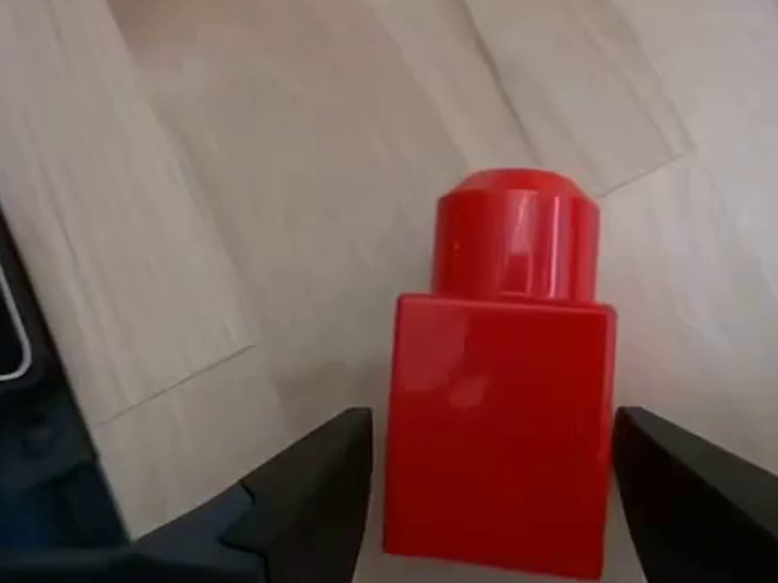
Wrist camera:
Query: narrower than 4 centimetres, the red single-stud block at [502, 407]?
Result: yes
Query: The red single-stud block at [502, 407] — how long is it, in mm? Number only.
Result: 55
